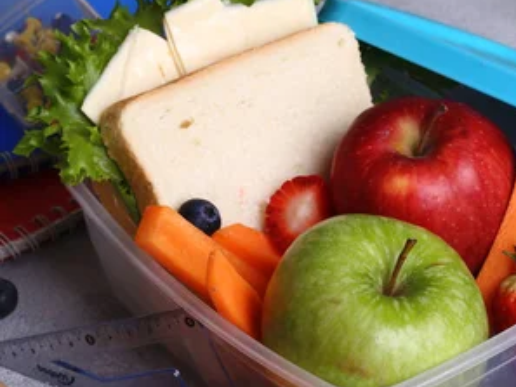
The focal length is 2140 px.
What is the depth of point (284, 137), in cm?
75.7
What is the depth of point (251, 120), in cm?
74.6
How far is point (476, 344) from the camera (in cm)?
68.8
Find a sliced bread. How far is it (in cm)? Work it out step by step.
Position in the image: (240, 124)
Opposite edges: (125, 172), (362, 72)
Apparent span = √((362 - 125)² + (172 - 72)²) = 257 px
Real span ≈ 9.0 cm
Depth = focal length · real span / apparent span = 2140 · 9.0 / 257 = 74.9 cm
